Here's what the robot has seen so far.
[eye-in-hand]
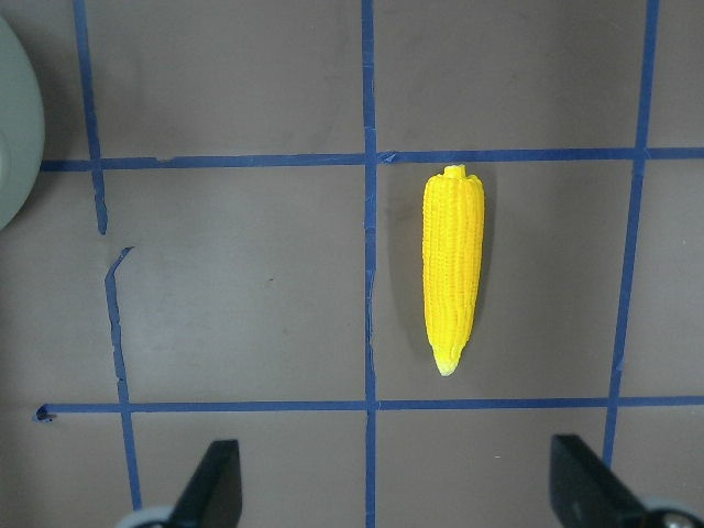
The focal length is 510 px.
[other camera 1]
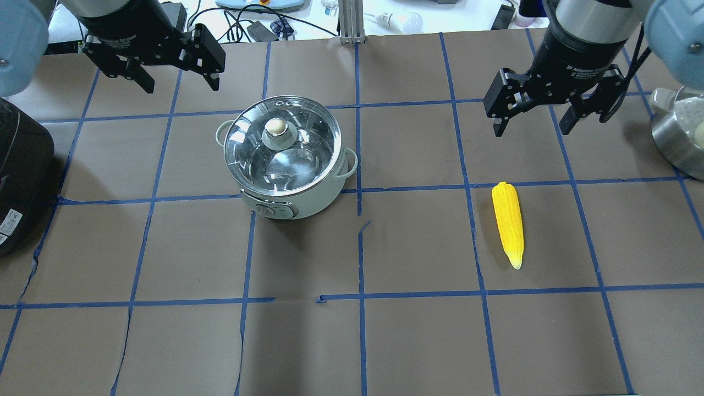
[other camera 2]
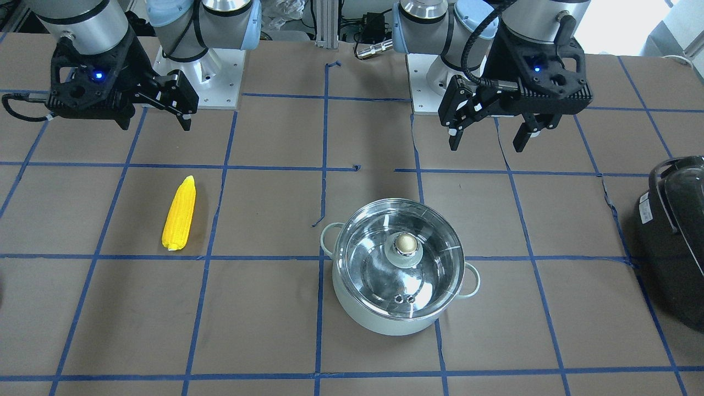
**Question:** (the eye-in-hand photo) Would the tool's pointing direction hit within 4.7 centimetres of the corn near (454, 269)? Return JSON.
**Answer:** {"result": false}

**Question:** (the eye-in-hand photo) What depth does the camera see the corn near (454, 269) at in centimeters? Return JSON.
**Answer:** {"result_cm": 42.3}

